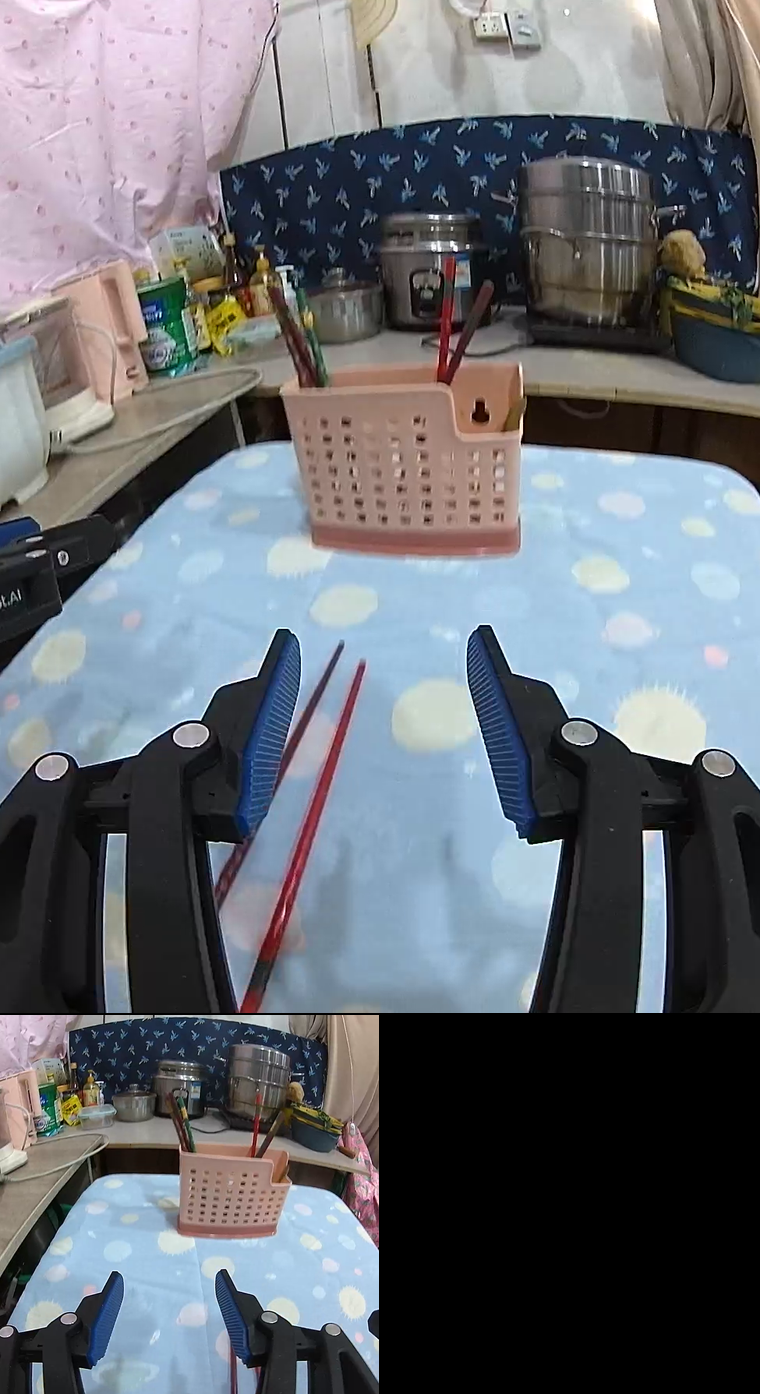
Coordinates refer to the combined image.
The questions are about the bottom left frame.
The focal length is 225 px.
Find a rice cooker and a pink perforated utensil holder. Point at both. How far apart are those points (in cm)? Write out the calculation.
Rice cooker: at (179, 1085), depth ~ 81.0 cm
Pink perforated utensil holder: at (231, 1198), depth ~ 33.6 cm
Offset across the image ~ 51.0 cm
Depth offset = 81.0 - 33.6 = 47.4 cm
Straight-line distance = sqrt(offset across the image**2 + depth offset**2) = sqrt(51.0**2 + 47.4**2) = 69.6 cm
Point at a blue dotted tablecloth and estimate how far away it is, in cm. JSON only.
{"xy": [153, 1264], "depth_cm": 33.1}
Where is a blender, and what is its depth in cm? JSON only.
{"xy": [4, 1136], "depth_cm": 48.2}
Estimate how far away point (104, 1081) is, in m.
1.068
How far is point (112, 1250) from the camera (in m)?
0.351
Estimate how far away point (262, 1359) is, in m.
0.060
